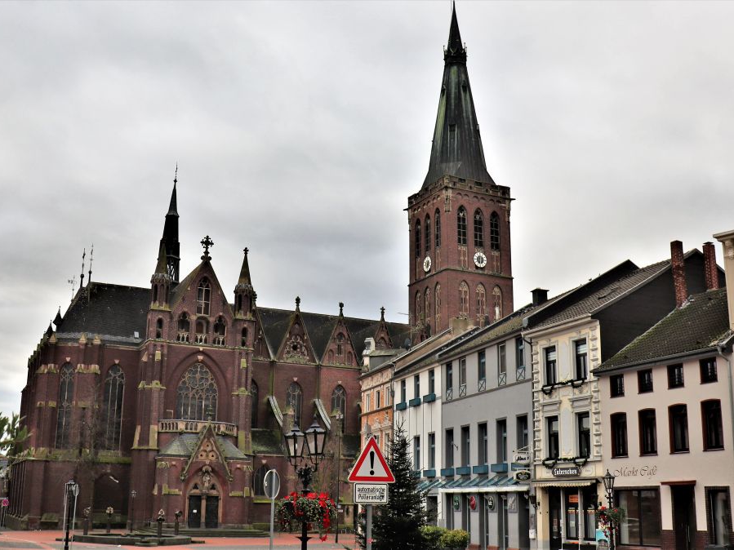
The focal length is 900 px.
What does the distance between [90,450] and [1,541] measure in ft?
55.7

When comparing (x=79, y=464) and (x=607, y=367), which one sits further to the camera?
(x=79, y=464)

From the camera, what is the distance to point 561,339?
38920 mm

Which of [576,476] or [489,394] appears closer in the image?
[576,476]

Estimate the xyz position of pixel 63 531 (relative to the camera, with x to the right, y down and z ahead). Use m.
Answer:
(-23.13, 19.56, 68.37)

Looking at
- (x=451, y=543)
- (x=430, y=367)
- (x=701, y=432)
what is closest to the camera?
(x=701, y=432)

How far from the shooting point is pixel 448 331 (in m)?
70.1

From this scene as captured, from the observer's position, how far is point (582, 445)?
122 ft

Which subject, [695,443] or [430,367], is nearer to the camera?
[695,443]

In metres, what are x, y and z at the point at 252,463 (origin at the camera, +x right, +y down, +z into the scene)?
(-9.47, 15.59, 74.64)

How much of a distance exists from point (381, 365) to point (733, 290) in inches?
1480

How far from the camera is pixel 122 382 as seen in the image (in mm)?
77105

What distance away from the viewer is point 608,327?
3723cm

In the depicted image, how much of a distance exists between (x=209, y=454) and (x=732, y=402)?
48.1m

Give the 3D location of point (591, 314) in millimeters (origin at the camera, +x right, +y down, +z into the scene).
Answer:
(9111, 1610, 36872)

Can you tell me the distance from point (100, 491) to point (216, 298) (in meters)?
18.5

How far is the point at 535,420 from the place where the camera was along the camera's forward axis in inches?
1559

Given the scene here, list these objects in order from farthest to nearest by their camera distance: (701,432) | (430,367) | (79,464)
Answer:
(79,464) → (430,367) → (701,432)

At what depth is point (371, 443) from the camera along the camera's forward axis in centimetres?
1507

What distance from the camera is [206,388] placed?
7656cm

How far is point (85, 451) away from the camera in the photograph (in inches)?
2727

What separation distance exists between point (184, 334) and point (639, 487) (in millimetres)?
49682

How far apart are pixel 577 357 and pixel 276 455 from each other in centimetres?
4434
